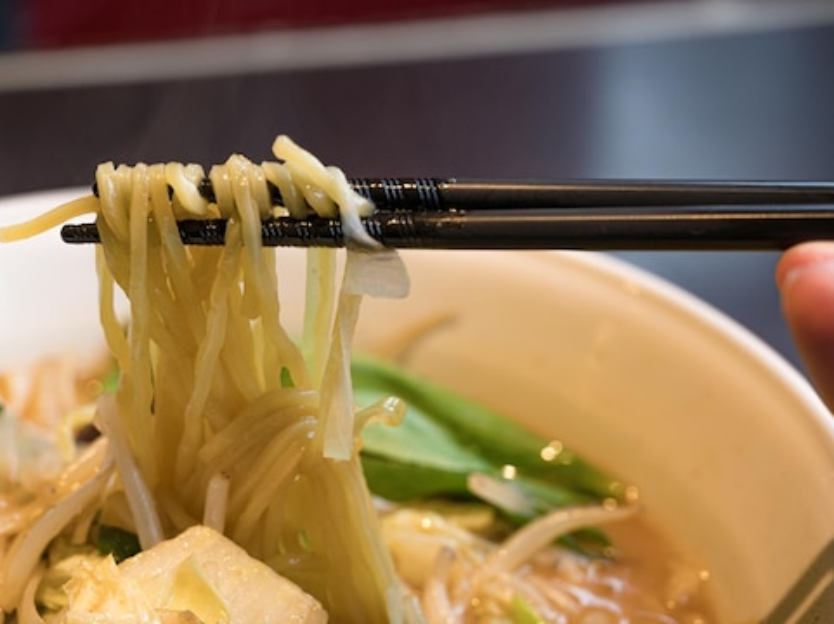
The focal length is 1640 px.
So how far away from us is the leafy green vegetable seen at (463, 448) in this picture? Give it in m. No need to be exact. around 0.31 meters
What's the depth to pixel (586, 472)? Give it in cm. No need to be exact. around 30 centimeters
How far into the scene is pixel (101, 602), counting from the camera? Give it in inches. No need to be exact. around 9 inches
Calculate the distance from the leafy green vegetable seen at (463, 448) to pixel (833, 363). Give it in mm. around 89 millimeters
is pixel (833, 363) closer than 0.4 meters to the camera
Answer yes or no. yes
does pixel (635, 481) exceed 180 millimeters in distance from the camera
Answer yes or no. yes
